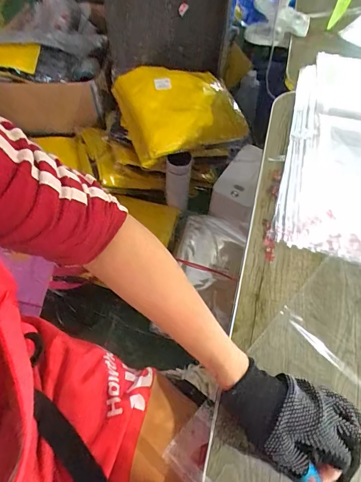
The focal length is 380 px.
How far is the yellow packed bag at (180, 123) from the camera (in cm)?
91.1
